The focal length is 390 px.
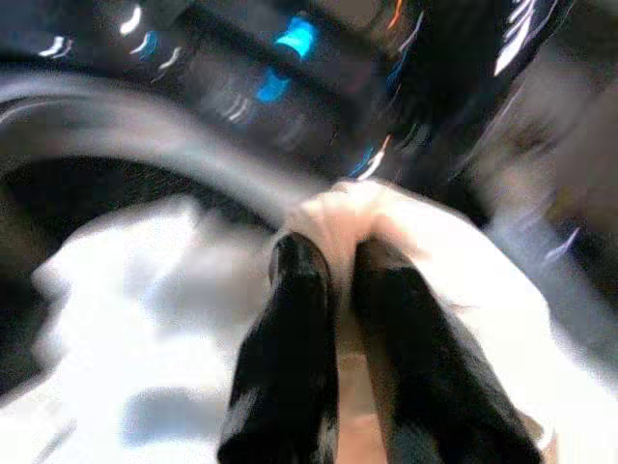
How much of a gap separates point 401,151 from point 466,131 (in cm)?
7.6

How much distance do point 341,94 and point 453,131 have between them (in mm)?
136

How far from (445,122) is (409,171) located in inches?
2.73

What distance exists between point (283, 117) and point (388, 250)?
40.5cm

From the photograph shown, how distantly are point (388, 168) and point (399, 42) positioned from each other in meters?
0.141

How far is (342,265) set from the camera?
0.084 metres

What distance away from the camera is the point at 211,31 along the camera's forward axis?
423 millimetres

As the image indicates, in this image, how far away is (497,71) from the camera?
405 millimetres

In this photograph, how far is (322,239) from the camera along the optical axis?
3.40 inches

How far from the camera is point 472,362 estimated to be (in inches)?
2.53

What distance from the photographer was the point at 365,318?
2.96 inches

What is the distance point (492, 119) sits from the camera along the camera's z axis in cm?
43.4

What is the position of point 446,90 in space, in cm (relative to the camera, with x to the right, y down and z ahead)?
(15.2, -14.9, 42.3)

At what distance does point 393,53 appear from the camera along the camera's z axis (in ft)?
1.364

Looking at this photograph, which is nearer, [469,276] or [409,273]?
[409,273]

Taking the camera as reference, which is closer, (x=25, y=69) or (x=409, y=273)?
(x=409, y=273)

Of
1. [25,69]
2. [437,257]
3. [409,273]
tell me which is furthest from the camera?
[25,69]

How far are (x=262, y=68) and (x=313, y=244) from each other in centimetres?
40.2

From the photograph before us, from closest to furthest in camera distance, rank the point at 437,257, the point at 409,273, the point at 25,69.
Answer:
the point at 409,273
the point at 437,257
the point at 25,69

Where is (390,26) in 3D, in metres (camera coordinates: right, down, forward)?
(0.087, -0.208, 0.402)

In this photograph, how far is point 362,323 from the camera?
77 mm

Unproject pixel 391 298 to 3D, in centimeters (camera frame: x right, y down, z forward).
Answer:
(1.5, 1.3, 7.0)
